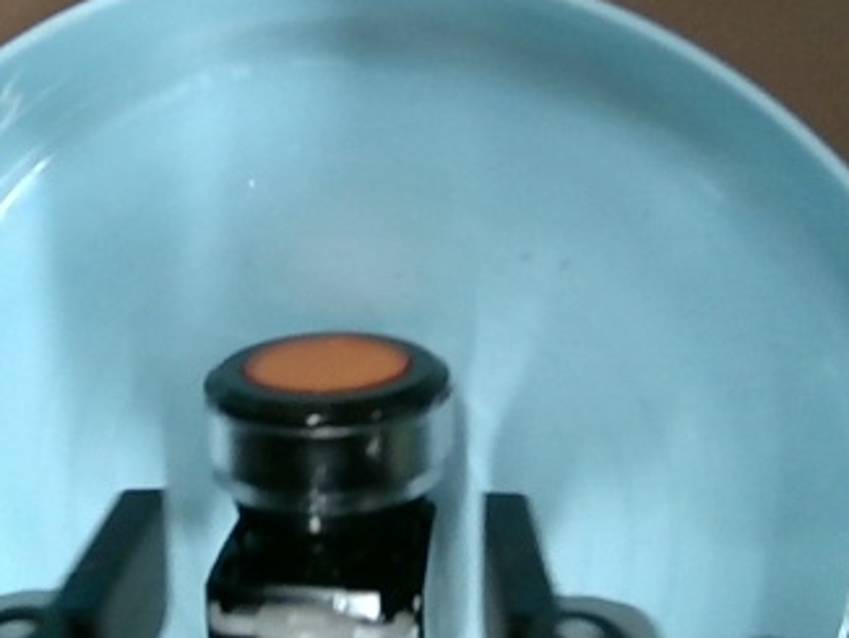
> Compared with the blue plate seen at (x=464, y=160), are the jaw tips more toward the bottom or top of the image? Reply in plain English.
The jaw tips are closer to the bottom edge than the blue plate seen at (x=464, y=160).
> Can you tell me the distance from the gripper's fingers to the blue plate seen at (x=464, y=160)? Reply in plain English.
From the end effector fingertips to the blue plate it is 2.9 inches.
